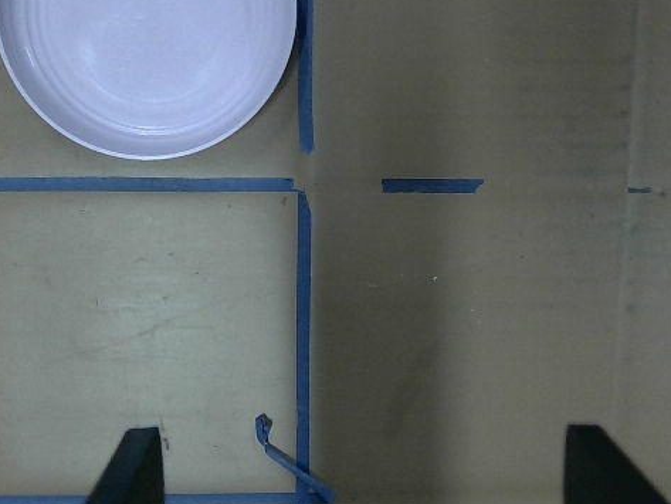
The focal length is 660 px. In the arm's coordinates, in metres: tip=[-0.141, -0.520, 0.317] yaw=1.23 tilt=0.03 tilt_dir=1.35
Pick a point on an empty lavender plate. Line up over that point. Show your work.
Empty lavender plate: at (145, 3)
Going straight down, the gripper lands at: (319, 231)
Gap right in the image ≈ -0.119 m
Gap up in the image ≈ 0.163 m
Image right, in the arm's axes = (cos(yaw), sin(yaw)) = (cos(1.23), sin(1.23)) = (0.334, 0.942)
Image up, in the arm's axes = (-sin(yaw), cos(yaw)) = (-0.942, 0.334)
Move = gap right · image right + gap up · image up = -0.119 · (0.334, 0.942) + 0.163 · (-0.942, 0.334) = (-0.193, -0.058) m
Target = tip + move = (-0.141, -0.520) + (-0.193, -0.058) = (-0.334, -0.578) m
Length of the move = √((-0.193)² + (-0.058)²) = 0.202 m
Lined up before moving (within 0.02 m)? 0.202 ≥ 0.02, so no
